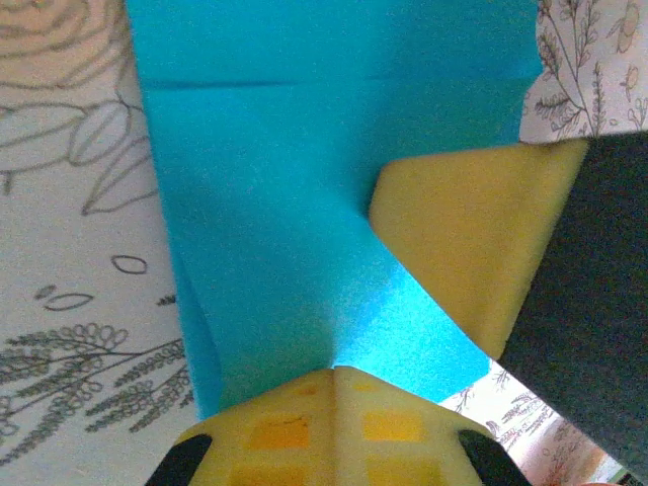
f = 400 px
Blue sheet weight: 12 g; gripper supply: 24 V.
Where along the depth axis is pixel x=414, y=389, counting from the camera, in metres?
0.119m
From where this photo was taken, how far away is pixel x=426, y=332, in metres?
0.113m
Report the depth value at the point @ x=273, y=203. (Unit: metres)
0.074m
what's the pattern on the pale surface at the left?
line-drawn leaves and plant sprigs
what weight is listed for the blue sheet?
12 g
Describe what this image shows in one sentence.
A yellowish gripper is over a blue, creased sheet of material lying on a plant-patterned surface, with a yellow and black flat piece at the right.
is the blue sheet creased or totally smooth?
creased
